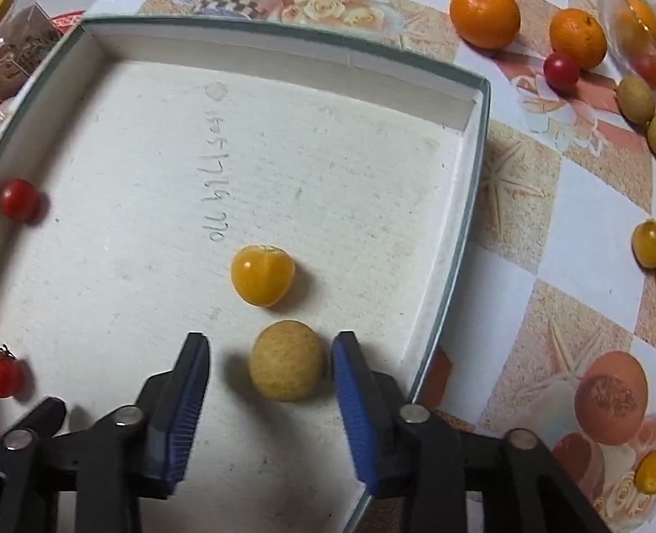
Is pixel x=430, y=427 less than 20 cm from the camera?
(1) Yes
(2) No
(1)
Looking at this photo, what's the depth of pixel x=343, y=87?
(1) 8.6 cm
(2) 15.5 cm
(2)
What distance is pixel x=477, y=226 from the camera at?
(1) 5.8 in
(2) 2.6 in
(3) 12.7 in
(1)
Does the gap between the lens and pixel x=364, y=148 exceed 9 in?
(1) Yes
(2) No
(2)
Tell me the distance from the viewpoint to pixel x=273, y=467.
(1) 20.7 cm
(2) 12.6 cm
(2)
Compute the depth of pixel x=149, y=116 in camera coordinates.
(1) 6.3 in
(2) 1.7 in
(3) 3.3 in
(1)
